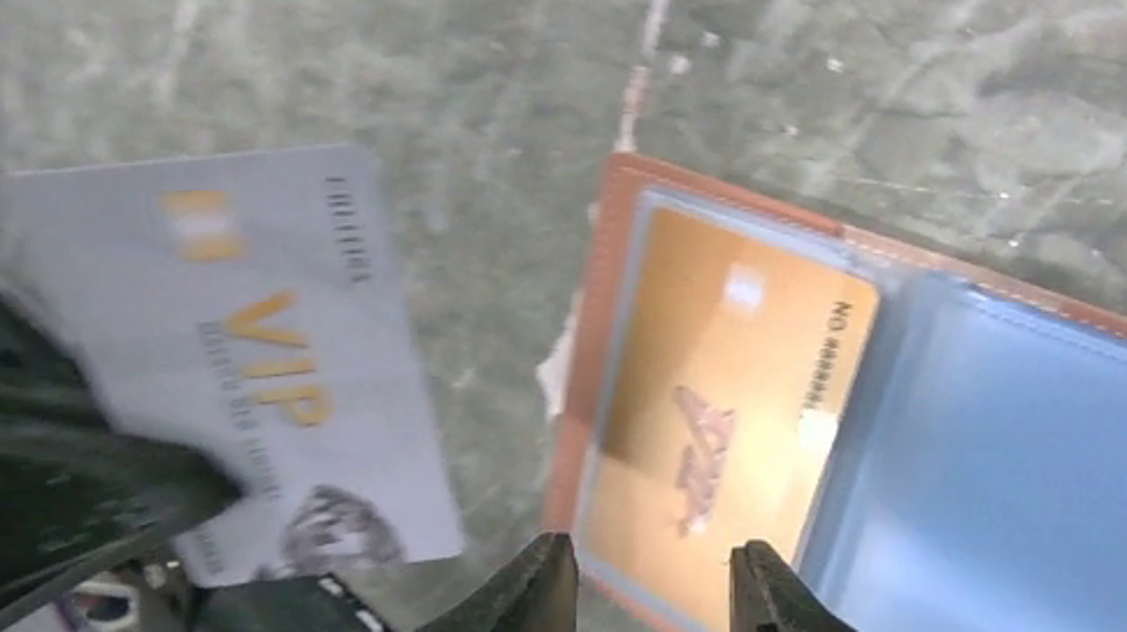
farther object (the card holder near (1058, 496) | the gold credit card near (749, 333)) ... the gold credit card
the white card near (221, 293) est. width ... 55 mm
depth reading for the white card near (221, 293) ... 147 mm
